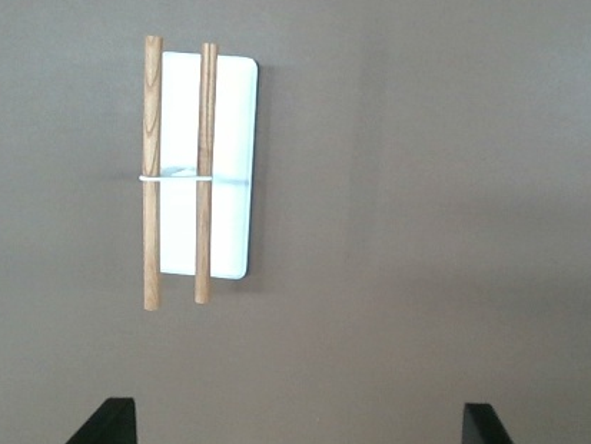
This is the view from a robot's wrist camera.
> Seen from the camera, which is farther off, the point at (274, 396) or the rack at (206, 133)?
The point at (274, 396) is more distant.
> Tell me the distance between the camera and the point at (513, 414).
Roughly 625mm from the viewpoint.
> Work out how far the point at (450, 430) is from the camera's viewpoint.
637mm, roughly.
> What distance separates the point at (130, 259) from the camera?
648mm, roughly.
